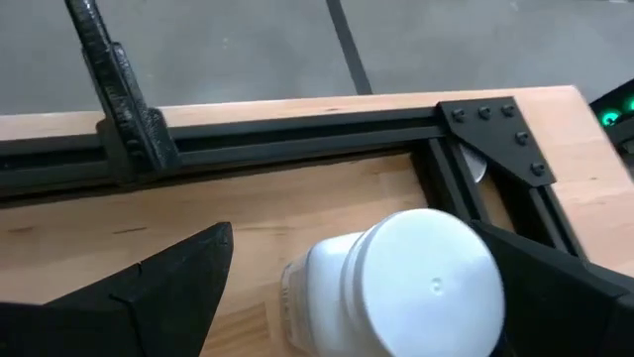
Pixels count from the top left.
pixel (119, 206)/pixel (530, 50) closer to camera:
Pixel (119, 206)
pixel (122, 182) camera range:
13.0 centimeters
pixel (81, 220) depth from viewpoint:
13.6 centimeters
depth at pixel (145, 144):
12.5 centimeters
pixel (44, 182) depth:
12.5 centimeters
